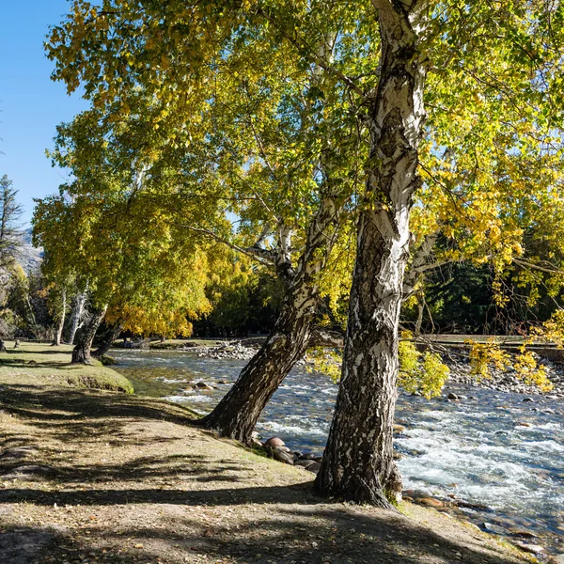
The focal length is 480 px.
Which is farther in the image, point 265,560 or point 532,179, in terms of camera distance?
point 532,179

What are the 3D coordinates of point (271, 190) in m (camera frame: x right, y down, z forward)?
(-0.24, -2.04, 10.62)

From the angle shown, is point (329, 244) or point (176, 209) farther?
point (176, 209)

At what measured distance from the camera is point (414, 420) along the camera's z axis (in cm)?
1708

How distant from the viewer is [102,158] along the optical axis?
49.7 ft

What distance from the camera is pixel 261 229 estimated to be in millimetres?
12492

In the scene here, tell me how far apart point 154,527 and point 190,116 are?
6438 mm

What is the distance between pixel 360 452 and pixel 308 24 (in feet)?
19.8

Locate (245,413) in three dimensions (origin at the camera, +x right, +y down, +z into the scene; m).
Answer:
(-0.75, 2.71, 9.84)

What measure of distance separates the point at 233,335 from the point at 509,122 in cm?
6402

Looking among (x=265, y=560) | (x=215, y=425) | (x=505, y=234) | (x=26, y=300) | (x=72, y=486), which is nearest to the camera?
(x=265, y=560)

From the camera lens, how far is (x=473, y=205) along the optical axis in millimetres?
6312

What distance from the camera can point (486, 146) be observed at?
7.86 metres

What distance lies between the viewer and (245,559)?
400cm

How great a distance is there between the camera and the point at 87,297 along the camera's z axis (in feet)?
98.4

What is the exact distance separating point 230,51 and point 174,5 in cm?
664

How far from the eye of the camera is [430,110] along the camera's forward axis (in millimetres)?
8109

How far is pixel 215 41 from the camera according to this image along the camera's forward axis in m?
5.93

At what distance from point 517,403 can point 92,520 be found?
21507 mm

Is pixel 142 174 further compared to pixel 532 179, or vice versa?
pixel 142 174

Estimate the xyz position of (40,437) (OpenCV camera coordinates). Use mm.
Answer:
(-3960, 2555, 7836)

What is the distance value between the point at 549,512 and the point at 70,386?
13096 mm

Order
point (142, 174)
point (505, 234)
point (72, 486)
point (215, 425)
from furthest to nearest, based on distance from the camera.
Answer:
point (142, 174)
point (215, 425)
point (505, 234)
point (72, 486)
